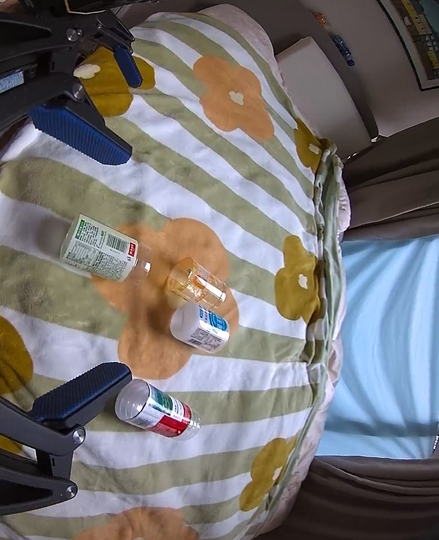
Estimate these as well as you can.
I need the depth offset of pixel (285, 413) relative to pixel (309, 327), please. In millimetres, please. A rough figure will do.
-136

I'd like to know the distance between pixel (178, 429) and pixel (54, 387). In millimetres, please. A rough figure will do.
175

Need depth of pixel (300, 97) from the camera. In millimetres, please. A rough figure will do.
783

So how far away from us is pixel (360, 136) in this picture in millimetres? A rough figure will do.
902

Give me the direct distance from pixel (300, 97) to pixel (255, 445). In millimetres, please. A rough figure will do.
1237

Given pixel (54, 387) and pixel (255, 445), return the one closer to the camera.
pixel (54, 387)

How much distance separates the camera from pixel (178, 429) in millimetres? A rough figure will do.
268

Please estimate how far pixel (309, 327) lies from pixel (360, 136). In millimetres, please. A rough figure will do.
1005

